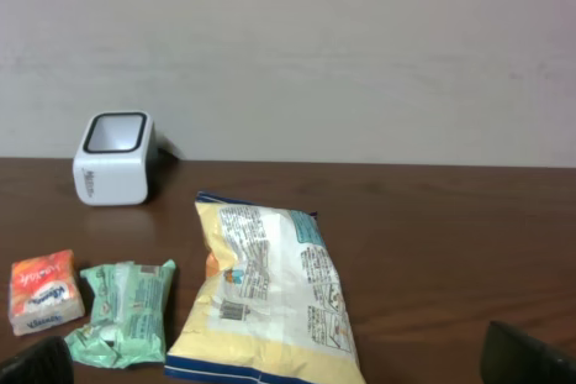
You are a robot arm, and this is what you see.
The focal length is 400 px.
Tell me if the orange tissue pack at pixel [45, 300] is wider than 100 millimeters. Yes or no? no
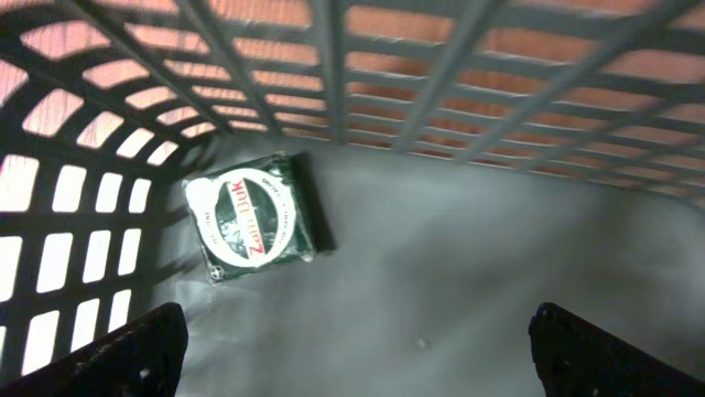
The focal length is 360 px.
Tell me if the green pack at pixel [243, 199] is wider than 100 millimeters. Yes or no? no
